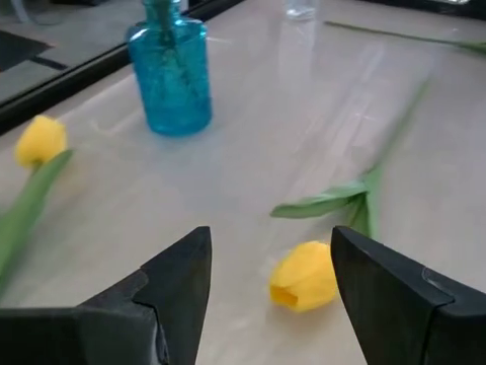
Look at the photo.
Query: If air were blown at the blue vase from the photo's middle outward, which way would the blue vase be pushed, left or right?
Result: Left.
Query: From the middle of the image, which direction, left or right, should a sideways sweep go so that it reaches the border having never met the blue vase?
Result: Right.
